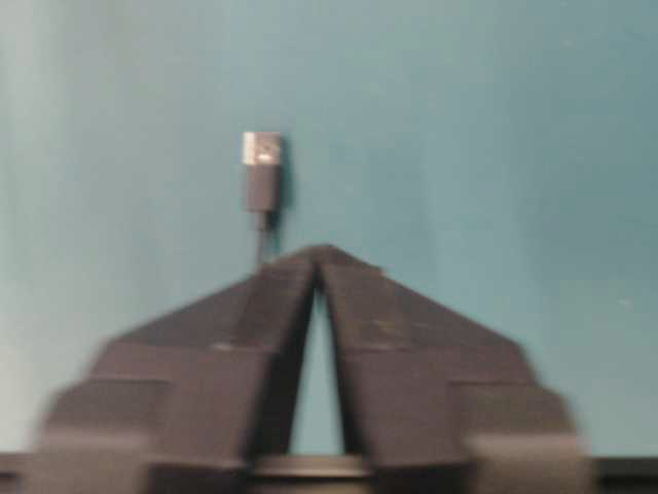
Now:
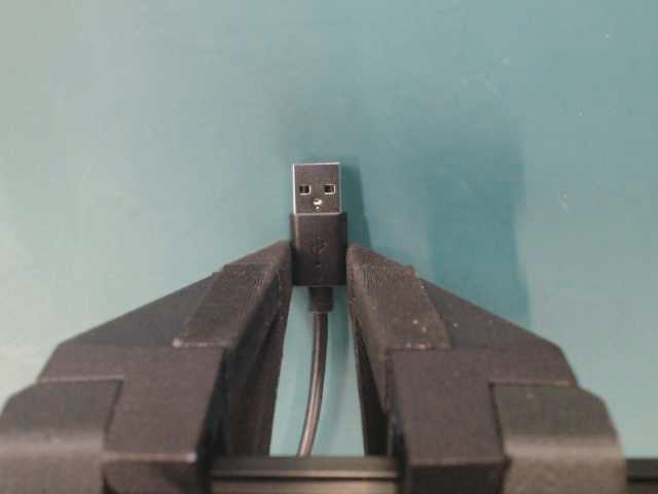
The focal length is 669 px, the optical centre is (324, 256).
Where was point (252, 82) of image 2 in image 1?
[213, 86]
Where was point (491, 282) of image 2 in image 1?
[358, 205]
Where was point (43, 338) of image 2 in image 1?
[69, 248]
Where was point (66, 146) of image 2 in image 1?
[98, 125]
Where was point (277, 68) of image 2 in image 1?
[228, 78]
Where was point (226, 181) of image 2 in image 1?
[194, 144]
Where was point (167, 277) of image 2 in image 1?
[153, 205]
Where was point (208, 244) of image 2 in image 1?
[181, 184]
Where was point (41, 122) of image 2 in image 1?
[84, 111]
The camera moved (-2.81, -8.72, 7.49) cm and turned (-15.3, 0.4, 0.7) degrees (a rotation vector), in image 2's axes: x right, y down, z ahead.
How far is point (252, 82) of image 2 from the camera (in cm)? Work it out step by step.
Same point in image 1: (213, 86)
Lens distortion: small
With the camera's turn undone = (213, 86) rotated by (15.3, -0.4, -0.7) degrees = (192, -122)
Disparity in y = -122 − 82 = -204 px
Pixels from centre = -122 − 256 = -378 px
Depth = (focal length × move down − pixels from centre × move ahead) / disparity = (669 × (-8.72) − (-378) × 7.49) / (-204) = (-5833.68 − (-2831.22)) / (-204) = -3002.46 / (-204) = 14.7 cm
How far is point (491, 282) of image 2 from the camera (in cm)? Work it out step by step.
Same point in image 1: (358, 205)
Lens distortion: small
With the camera's turn undone = (358, 205) rotated by (15.3, -0.4, -0.7) degrees = (353, 17)
Disparity in y = 17 − 282 = -265 px
Pixels from centre = 17 − 256 = -239 px
Depth = (focal length × move down − pixels from centre × move ahead) / disparity = (669 × (-8.72) − (-239) × 7.49) / (-265) = (-5833.68 − (-1790.11)) / (-265) = -4043.57 / (-265) = 15.3 cm
